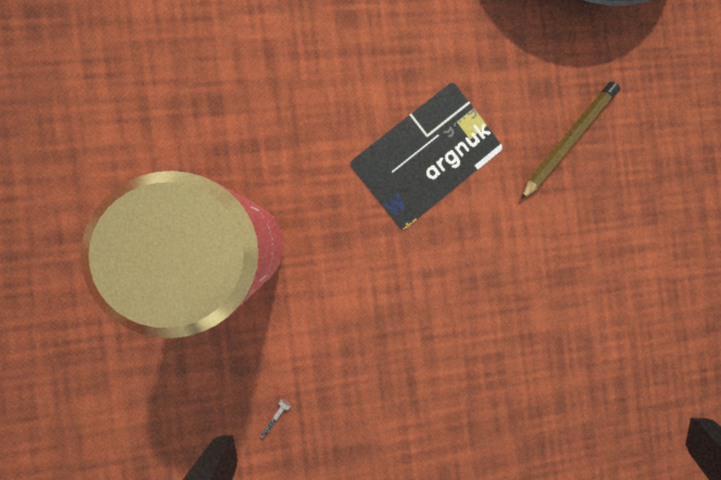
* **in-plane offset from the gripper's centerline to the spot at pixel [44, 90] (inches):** left by 8.1, up by 2.1
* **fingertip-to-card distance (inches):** 8.9
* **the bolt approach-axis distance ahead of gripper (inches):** 6.1
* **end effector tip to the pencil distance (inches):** 10.2
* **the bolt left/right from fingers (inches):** left by 3.1
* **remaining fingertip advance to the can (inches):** 2.6
